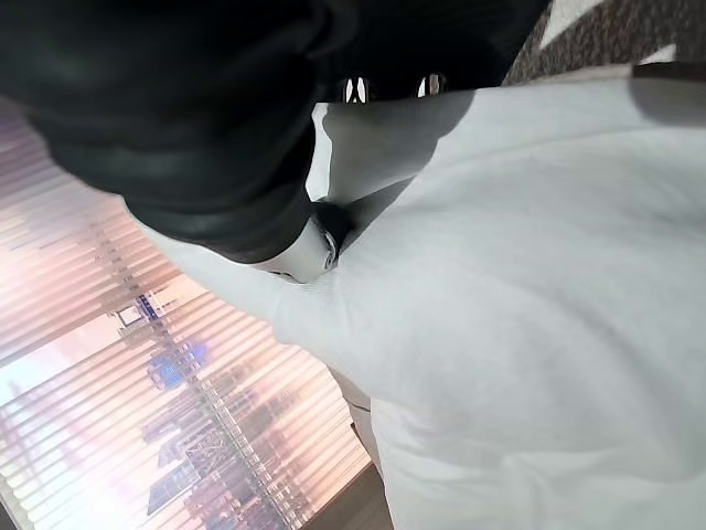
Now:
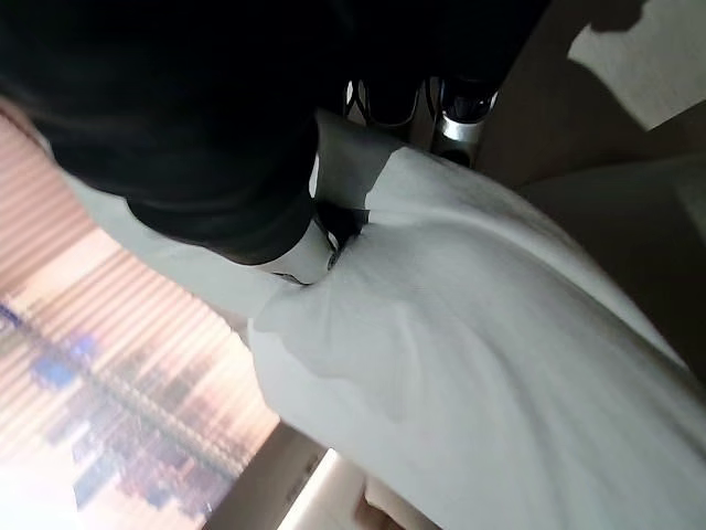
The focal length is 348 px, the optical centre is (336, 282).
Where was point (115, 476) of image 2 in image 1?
[186, 491]
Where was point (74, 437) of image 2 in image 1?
[165, 439]
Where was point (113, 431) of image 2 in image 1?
[197, 442]
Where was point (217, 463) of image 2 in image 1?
[278, 510]
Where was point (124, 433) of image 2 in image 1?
[206, 448]
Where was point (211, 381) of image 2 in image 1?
[293, 418]
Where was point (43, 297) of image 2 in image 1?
[178, 299]
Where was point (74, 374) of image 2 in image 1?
[182, 378]
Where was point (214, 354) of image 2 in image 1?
[302, 390]
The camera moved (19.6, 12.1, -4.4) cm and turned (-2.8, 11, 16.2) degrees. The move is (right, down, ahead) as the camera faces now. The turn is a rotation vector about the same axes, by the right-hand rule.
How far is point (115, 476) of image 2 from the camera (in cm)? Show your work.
Match in image 1: (186, 491)
Lens distortion: small
Corrected for the turn = (186, 491) rotated by (2.8, -11, -16.2) degrees = (175, 531)
Disparity in x = 175 - 115 = 60 px
Pixels from centre = 175 - 336 = -161 px
Depth = (focal length * move right - pixels from centre * move ahead) / disparity = (348 * 19.6 - (-161) * (-4.4)) / 60 = (6820.8 - 708.4) / 60 = 6112.4 / 60 = 101.9 cm
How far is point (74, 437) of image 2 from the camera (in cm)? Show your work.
Match in image 1: (165, 439)
Lens distortion: small
Corrected for the turn = (165, 439) rotated by (2.8, -11, -16.2) degrees = (135, 489)
Disparity in x = 135 - 74 = 61 px
Pixels from centre = 135 - 336 = -201 px
Depth = (focal length * move right - pixels from centre * move ahead) / disparity = (348 * 19.6 - (-201) * (-4.4)) / 61 = (6820.8 - 884.4) / 61 = 5936.4 / 61 = 97.3 cm
